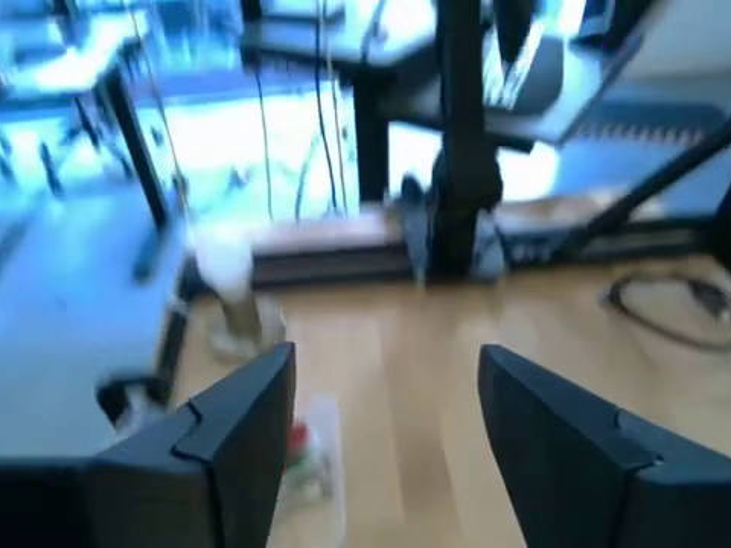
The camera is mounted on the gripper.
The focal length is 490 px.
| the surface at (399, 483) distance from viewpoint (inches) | 18.4 |
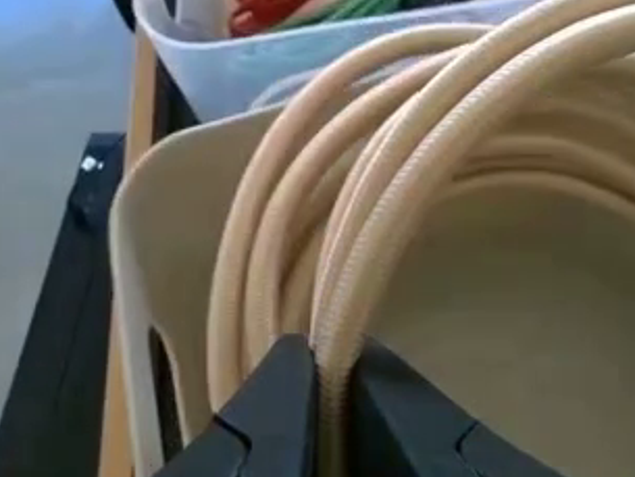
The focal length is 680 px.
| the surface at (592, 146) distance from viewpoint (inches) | 5.5 |
